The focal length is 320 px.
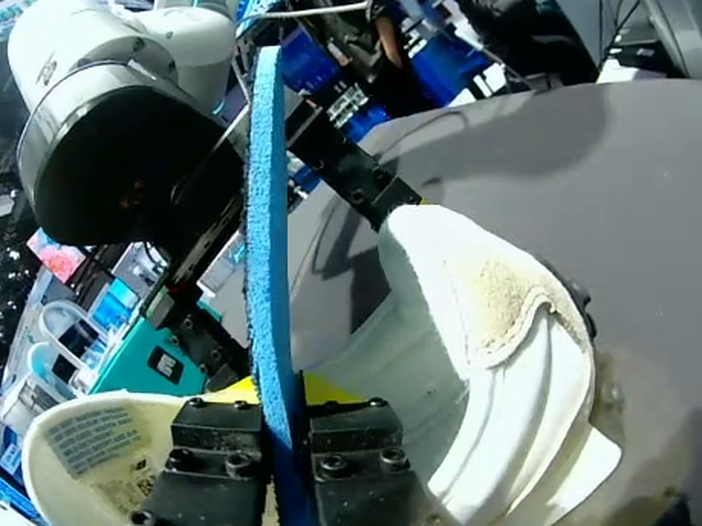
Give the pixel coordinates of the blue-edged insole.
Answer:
(268, 225)

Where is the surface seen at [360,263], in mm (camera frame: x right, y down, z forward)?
(10, 1, 366)

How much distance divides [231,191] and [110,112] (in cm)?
6.6

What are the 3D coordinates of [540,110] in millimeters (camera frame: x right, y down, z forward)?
(208, -155, 273)

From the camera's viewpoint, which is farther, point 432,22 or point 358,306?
point 432,22

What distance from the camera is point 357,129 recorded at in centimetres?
229.0

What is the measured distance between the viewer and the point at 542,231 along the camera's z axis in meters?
0.192

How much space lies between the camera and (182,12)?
19.7 cm

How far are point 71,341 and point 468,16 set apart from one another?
6.135 meters

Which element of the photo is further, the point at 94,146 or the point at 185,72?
the point at 185,72

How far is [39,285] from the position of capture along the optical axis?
3.970 m

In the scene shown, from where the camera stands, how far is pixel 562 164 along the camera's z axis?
0.209 meters

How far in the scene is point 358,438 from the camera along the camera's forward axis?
0.242 feet

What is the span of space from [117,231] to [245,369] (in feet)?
0.285

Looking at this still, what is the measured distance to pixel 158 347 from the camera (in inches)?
16.59

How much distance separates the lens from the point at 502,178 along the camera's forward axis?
0.264 meters

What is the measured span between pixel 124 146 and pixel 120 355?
38.7 cm

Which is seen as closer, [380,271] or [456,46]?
[380,271]
